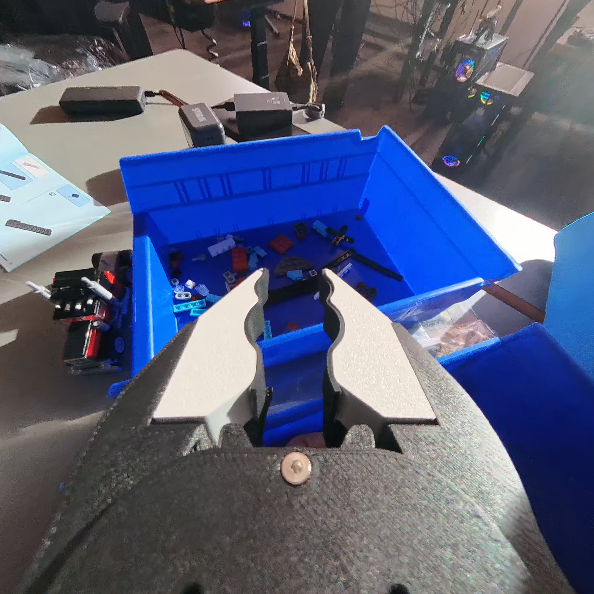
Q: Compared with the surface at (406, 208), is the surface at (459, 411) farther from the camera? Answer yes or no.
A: no
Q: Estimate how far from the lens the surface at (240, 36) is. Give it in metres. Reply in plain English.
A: 2.96 metres.
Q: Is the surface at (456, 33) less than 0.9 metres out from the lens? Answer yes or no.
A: no
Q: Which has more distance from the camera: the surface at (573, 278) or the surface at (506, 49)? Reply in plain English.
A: The surface at (506, 49) is the more distant one.
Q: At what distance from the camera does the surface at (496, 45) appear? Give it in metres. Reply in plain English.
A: 1.88 metres.
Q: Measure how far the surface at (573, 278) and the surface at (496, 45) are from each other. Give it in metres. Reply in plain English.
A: Close to 2.77 metres.
